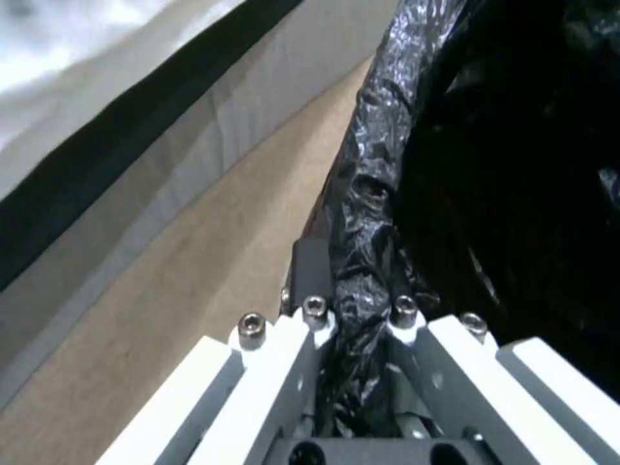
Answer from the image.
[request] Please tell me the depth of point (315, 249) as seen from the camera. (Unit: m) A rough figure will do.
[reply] about 0.11 m
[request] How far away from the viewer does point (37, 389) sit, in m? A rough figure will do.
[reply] about 0.42 m
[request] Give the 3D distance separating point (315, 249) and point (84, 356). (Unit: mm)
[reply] about 478 mm
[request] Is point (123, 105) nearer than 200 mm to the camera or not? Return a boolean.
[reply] false
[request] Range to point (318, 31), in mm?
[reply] about 630 mm
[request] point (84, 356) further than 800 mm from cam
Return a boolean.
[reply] false
